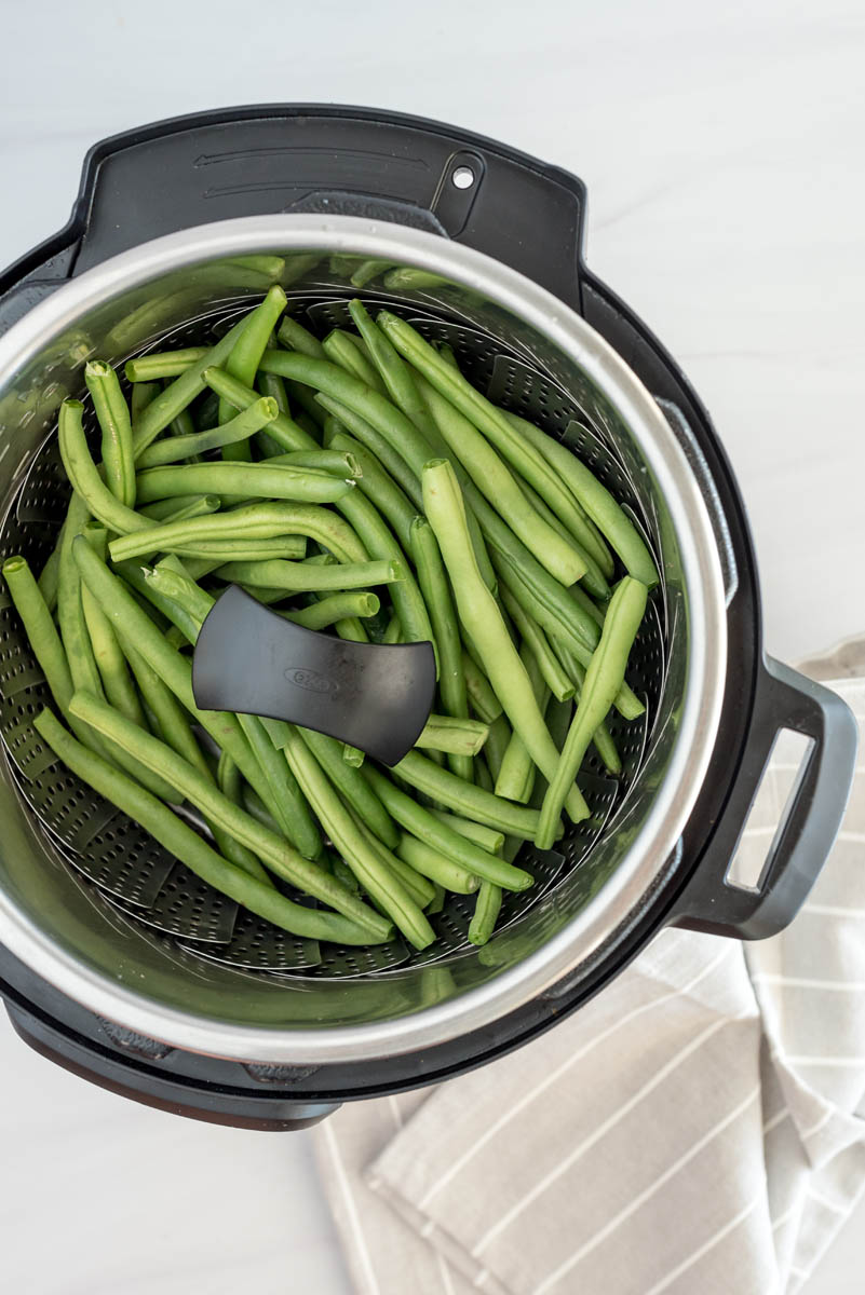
What length does the green bean seen at column 488, row 623 have in meters? Use a full sentence.
The real-world length of the green bean seen at column 488, row 623 comes to approximately 0.115 meters.

Any idea how wide the green bean seen at column 488, row 623 is in meters? Use a full sentence.
To fit around the green bean seen at column 488, row 623, the fingers should spread 0.009 meters.

